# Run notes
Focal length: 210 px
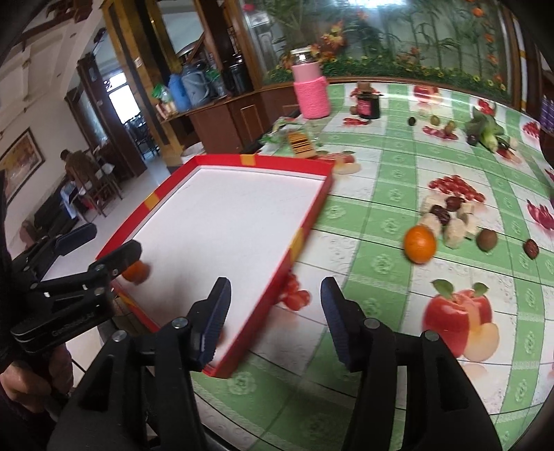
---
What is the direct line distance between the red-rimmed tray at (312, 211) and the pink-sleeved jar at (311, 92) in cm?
36.8 cm
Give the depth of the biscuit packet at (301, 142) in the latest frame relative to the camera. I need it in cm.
35.6 cm
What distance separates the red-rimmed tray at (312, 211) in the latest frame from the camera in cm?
21.3 cm
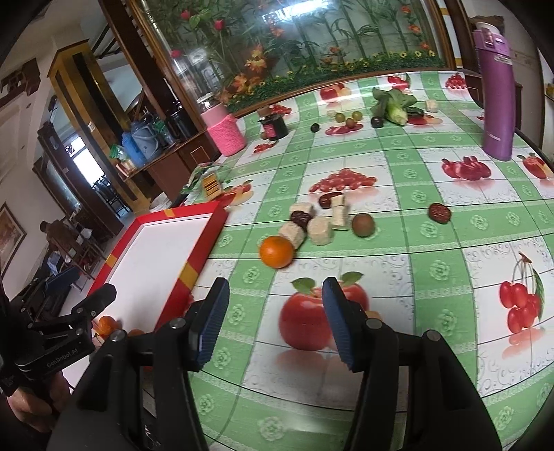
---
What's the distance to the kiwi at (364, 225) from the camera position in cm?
19.7 cm
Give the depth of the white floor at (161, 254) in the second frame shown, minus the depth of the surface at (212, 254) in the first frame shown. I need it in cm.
9.7 cm
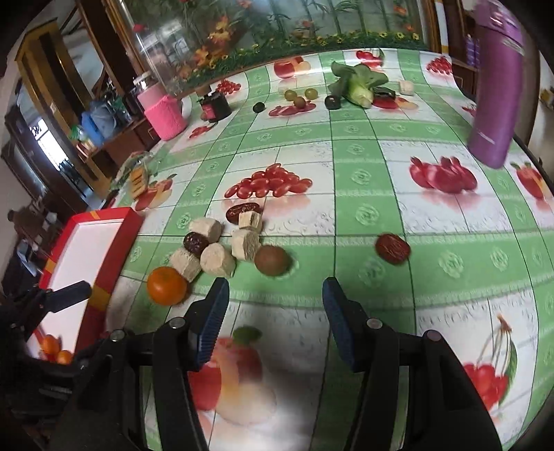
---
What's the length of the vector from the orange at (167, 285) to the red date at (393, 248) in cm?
17.1 cm
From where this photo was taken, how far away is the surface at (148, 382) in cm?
12.4 cm
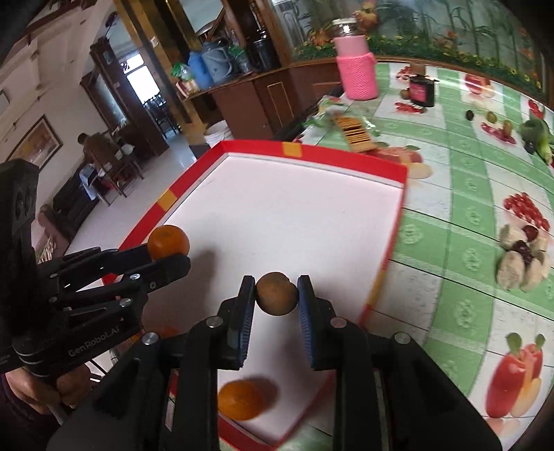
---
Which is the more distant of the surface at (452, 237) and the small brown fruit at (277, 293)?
the surface at (452, 237)
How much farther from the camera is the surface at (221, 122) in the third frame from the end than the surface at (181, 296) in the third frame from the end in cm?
26.0 cm
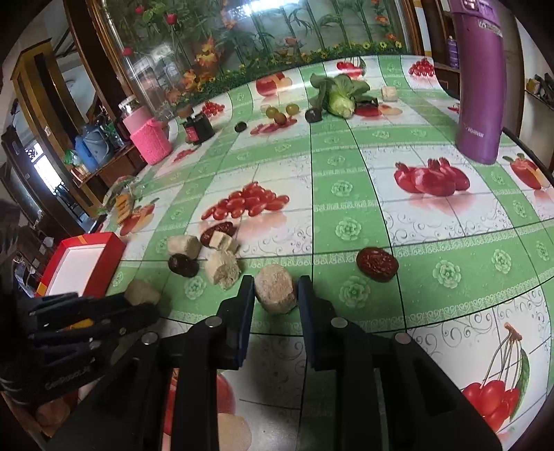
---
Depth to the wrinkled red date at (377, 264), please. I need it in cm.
11.7 cm
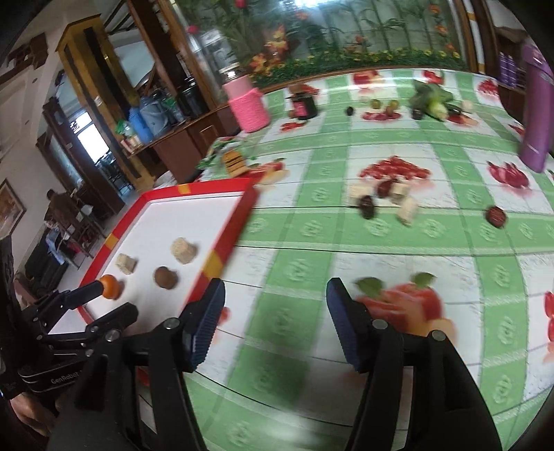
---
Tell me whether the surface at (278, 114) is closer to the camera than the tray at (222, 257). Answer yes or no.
no
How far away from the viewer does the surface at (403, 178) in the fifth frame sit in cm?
17.3 cm
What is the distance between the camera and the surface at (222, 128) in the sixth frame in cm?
137.7 cm
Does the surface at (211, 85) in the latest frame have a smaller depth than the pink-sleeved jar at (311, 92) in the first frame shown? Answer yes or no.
no
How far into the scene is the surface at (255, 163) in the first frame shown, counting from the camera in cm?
31.5 cm
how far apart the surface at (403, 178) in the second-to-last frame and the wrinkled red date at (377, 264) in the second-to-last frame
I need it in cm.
10.8 cm
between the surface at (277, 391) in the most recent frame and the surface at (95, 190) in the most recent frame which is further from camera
the surface at (95, 190) in the most recent frame
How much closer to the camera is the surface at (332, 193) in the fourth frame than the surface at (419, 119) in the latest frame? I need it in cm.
9.2 cm
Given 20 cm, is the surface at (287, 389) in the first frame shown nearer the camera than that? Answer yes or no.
yes
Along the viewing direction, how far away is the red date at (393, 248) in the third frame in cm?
13.0 cm
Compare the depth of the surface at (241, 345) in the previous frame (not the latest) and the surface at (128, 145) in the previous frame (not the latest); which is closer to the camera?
the surface at (241, 345) in the previous frame (not the latest)
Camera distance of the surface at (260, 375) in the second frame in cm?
14.8 cm
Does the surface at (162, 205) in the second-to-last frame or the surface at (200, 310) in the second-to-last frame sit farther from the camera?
the surface at (162, 205) in the second-to-last frame
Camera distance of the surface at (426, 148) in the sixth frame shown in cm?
23.7 cm
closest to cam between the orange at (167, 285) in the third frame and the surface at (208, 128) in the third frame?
the orange at (167, 285) in the third frame
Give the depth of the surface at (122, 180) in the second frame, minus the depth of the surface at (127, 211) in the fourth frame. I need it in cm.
-46.9 cm
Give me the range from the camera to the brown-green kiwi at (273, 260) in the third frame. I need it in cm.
14.7 cm
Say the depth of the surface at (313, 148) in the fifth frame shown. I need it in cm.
25.1 cm
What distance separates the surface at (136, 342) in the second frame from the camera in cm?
6.5 cm
